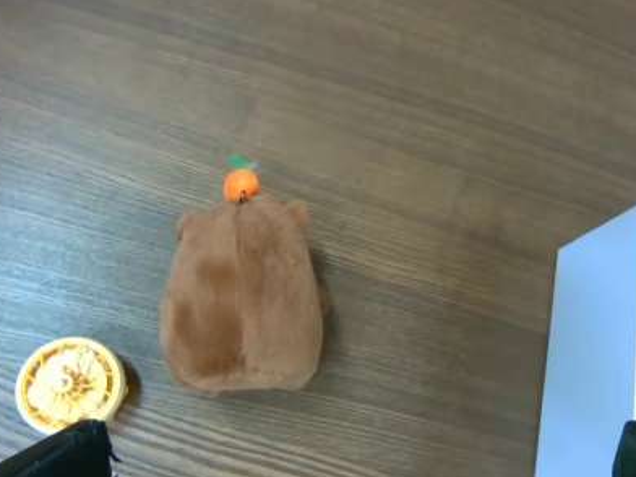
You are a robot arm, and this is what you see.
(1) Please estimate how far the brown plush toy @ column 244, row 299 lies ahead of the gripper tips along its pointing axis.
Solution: 0.149 metres or so.
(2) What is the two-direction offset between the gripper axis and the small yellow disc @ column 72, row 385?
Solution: Move 0.154 metres left and 0.107 metres down.
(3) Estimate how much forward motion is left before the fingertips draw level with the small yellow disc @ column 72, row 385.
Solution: Around 0.146 metres forward.
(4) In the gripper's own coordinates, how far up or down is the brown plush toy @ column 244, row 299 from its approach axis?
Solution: Go 0.056 metres down.
